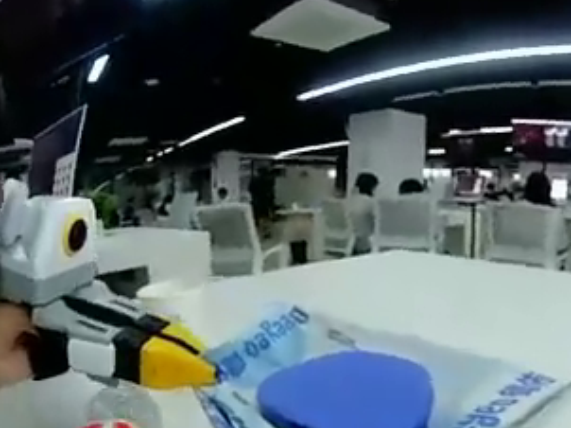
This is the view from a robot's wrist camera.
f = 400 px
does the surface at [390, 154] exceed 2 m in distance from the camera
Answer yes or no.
Yes.

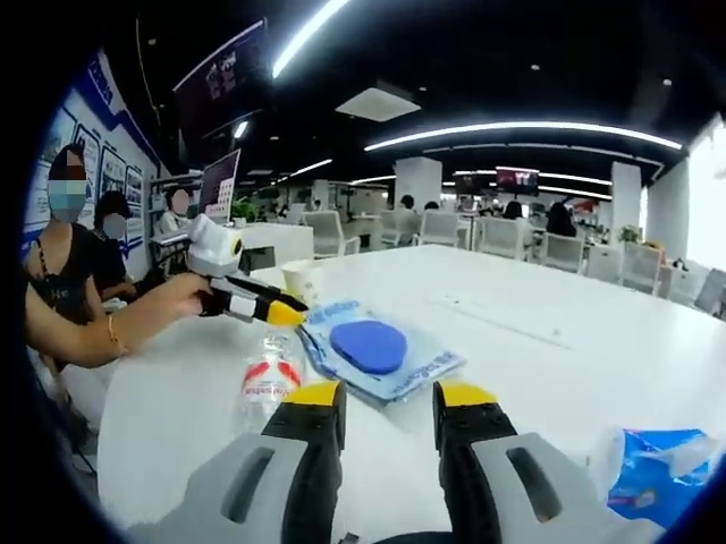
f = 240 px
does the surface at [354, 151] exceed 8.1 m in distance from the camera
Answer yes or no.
No.

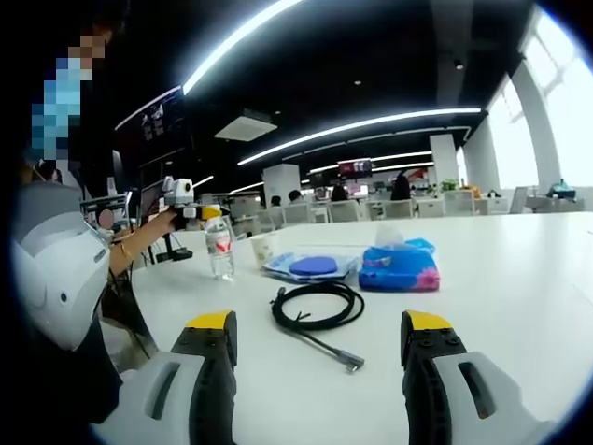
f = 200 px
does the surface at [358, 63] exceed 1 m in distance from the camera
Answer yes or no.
Yes.

